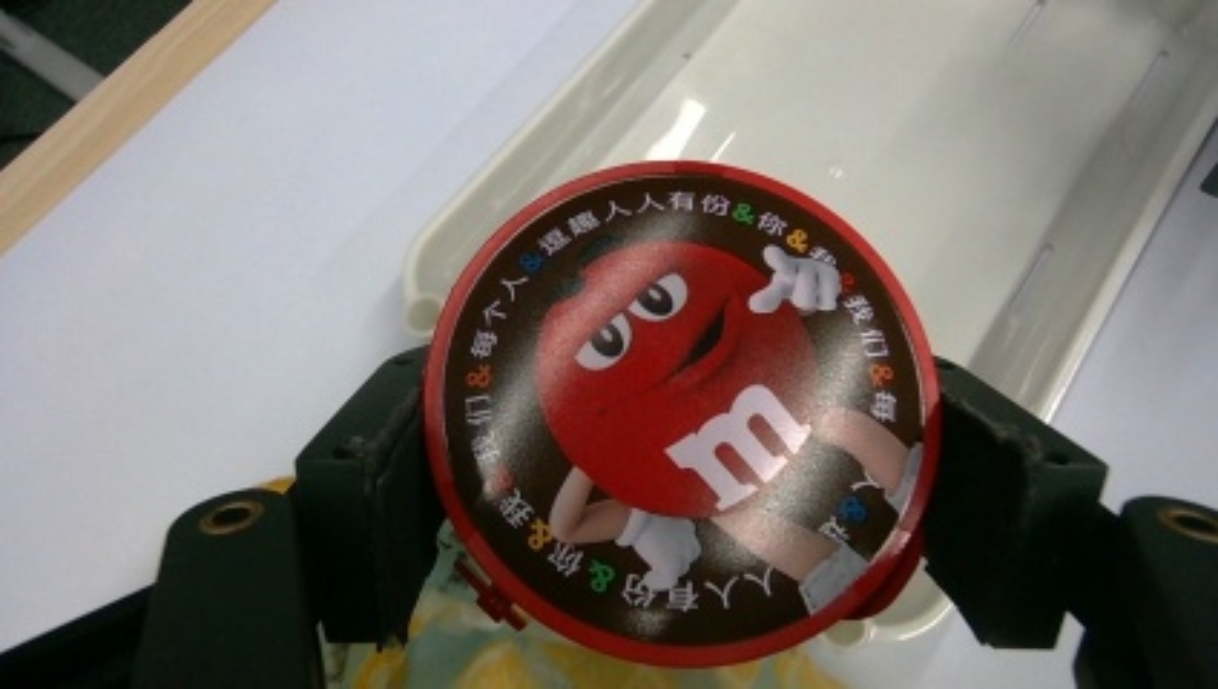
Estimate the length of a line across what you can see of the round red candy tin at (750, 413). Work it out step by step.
Actual size: about 6.2 cm
Edge pixels: (426, 413), (935, 413)
Size in the image = 935 - 426 = 509 px
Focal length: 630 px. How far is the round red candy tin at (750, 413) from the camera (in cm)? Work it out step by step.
Distance = focal length * actual size / size in the image = 630 * 6.2 / 509 = 7.7 cm
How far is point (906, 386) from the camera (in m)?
0.077
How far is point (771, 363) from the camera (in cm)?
7.7
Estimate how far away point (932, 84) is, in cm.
28.1
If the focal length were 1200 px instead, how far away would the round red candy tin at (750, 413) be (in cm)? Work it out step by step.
Distance = focal length * actual size / size in the image = 1200 * 6.2 / 509 = 14.6 cm
